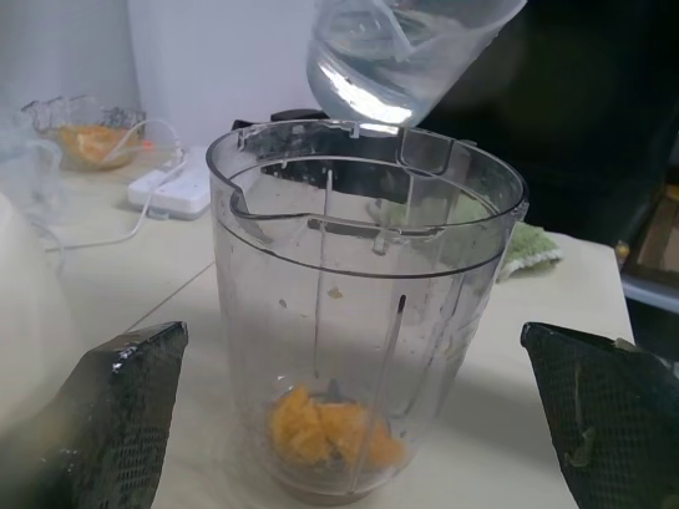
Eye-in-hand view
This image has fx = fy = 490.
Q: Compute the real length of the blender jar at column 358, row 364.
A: 7.0 inches
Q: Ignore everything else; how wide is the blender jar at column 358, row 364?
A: 4.1 inches
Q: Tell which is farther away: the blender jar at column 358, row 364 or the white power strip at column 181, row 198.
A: the white power strip
